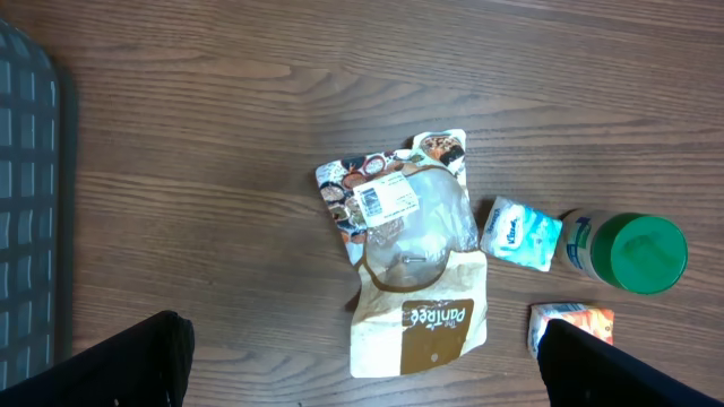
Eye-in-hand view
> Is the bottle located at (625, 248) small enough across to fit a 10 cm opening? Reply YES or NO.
YES
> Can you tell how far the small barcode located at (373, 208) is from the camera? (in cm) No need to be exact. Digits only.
31
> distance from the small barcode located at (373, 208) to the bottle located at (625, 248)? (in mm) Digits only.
205
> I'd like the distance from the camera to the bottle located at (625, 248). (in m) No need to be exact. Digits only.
0.29
